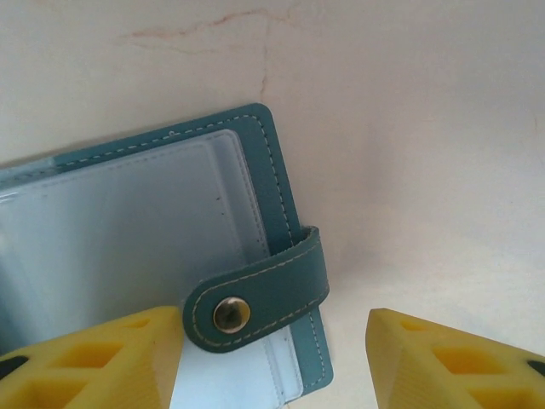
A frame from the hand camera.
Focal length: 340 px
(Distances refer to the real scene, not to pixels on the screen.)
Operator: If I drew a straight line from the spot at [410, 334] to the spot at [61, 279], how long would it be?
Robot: 9.0 cm
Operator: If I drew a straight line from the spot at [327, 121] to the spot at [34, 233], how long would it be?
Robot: 8.9 cm
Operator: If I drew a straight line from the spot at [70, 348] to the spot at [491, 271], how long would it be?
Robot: 15.6 cm
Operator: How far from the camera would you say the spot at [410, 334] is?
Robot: 7.4 cm
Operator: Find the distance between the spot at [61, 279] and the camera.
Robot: 9.1 cm
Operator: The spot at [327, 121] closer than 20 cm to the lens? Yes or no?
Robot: Yes
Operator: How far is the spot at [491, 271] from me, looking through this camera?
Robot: 14.3 cm
